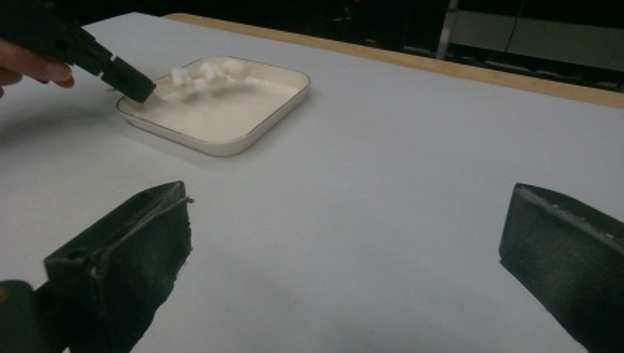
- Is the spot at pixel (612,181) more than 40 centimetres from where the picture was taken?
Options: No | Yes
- No
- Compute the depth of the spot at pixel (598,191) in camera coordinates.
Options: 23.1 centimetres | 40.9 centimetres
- 23.1 centimetres
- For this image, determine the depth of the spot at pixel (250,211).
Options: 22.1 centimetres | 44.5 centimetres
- 22.1 centimetres
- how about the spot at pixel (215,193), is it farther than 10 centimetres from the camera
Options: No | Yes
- Yes
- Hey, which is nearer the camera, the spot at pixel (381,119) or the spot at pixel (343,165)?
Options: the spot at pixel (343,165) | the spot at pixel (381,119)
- the spot at pixel (343,165)
